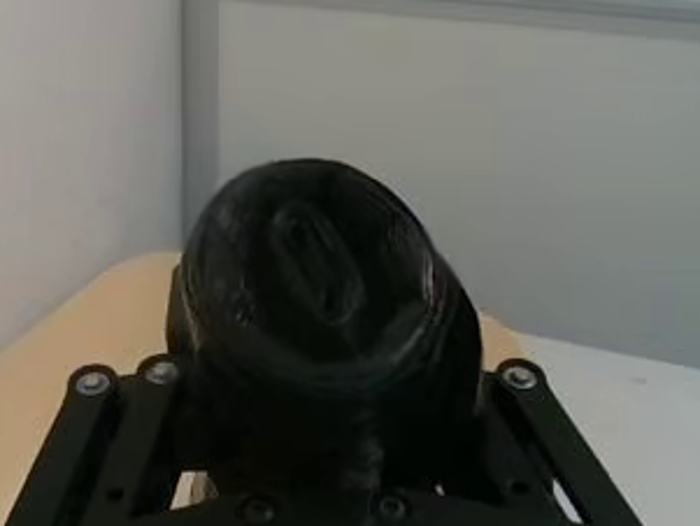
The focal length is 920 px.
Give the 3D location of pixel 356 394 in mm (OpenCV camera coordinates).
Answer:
(1, 20, 141)

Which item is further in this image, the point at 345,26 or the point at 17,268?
the point at 345,26

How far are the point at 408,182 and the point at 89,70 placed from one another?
30.8cm

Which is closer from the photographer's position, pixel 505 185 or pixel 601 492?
pixel 601 492

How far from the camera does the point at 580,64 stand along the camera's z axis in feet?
2.532

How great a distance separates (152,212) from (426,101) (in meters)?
0.278

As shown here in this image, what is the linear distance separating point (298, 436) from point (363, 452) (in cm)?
1.0

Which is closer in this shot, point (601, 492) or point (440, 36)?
point (601, 492)

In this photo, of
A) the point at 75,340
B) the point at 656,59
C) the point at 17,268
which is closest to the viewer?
the point at 75,340

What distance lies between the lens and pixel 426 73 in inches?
31.79

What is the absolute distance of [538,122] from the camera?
79.7 cm

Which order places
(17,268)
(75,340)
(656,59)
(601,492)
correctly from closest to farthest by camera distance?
1. (601,492)
2. (75,340)
3. (17,268)
4. (656,59)

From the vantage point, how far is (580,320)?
850 mm

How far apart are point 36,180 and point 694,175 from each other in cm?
52.8

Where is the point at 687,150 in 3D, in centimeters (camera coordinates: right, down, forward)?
(27.6, -9.4, 77.6)

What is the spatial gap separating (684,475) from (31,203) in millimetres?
479

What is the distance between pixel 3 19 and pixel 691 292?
23.64 inches

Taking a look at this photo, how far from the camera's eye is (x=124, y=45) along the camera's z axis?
74.1 cm

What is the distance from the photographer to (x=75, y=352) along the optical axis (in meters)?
0.542

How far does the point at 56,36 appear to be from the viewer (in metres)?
0.629

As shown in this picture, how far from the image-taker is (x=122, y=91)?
752 mm

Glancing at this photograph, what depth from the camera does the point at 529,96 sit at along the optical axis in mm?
792

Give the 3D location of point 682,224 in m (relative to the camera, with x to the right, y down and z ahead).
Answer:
(0.279, -0.034, 0.799)
